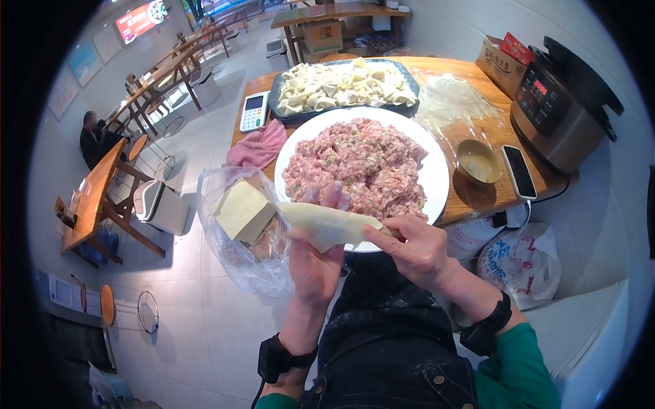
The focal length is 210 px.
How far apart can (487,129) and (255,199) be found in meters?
0.652

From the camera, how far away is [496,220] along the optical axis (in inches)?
29.35

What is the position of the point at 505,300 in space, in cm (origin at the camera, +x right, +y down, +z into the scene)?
(25.2, 13.7, 23.7)

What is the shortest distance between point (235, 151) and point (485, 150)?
1.890 ft

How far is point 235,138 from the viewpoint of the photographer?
0.505 m

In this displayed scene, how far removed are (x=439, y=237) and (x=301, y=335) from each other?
229 mm

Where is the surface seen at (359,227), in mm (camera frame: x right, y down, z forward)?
(17, 16, 242)

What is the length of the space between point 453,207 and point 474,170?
4.38 inches

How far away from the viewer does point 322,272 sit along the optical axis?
258 millimetres

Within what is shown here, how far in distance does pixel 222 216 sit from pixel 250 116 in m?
0.312

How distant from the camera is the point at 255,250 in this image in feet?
1.215

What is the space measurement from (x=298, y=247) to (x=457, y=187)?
365 mm

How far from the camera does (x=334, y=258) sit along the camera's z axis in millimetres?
269

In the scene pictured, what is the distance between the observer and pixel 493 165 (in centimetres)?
38.6

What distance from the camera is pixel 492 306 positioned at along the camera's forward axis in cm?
23.4

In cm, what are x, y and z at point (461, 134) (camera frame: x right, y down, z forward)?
(31.3, -21.2, 47.6)

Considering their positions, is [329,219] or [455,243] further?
[455,243]

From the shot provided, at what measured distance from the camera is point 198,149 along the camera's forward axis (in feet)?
5.265

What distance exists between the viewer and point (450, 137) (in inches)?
18.61
